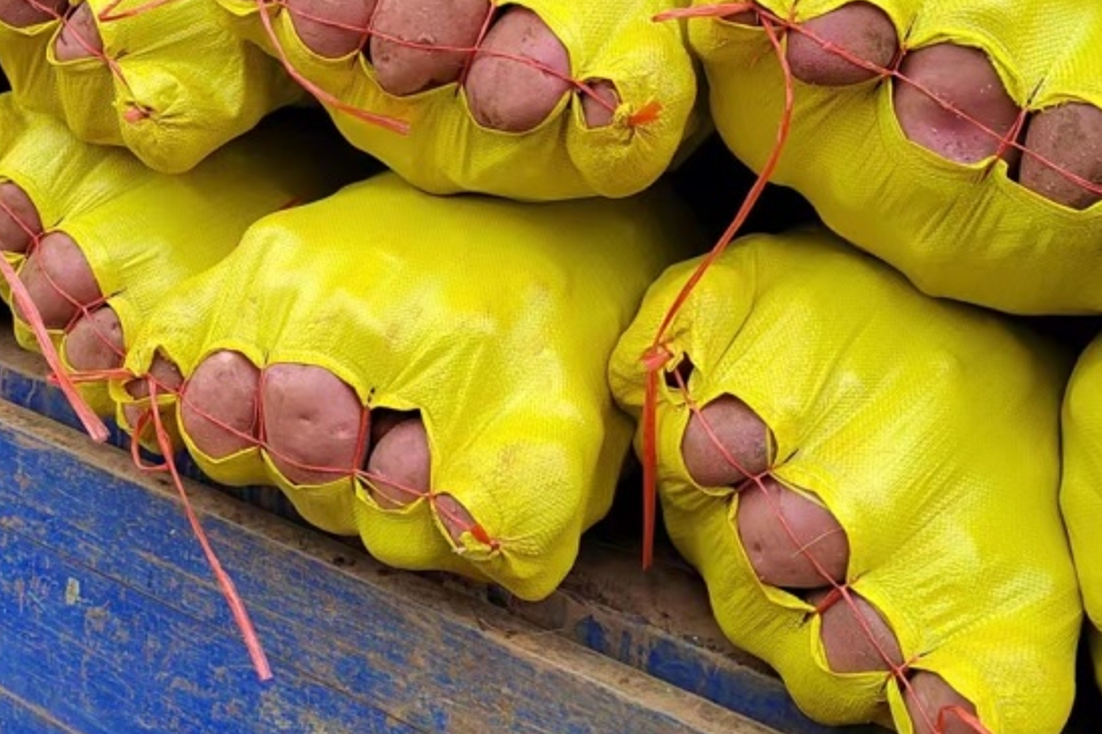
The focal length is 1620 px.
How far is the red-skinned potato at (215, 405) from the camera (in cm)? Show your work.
Edges: (219, 351), (219, 458)
Actual span ≈ 9.0 cm
Span in the image = 458 - 351 = 107 px
Depth = focal length · actual span / span in the image = 1620 · 9.0 / 107 = 136.3 cm
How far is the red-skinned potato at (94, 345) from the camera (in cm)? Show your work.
Edges: (100, 305), (99, 377)
Actual span ≈ 7.0 cm
Span in the image = √((100 - 99)² + (377 - 305)²) = 72 px
Depth = focal length · actual span / span in the image = 1620 · 7.0 / 72 = 157.5 cm
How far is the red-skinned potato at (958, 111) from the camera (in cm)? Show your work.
Edges: (893, 109), (1020, 109)
Actual span ≈ 8.8 cm
Span in the image = 1020 - 893 = 127 px
Depth = focal length · actual span / span in the image = 1620 · 8.8 / 127 = 112.3 cm
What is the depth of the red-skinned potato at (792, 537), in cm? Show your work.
Edges: (792, 488), (792, 593)
Actual span ≈ 7.7 cm
Span in the image = 593 - 488 = 105 px
Depth = focal length · actual span / span in the image = 1620 · 7.7 / 105 = 118.8 cm
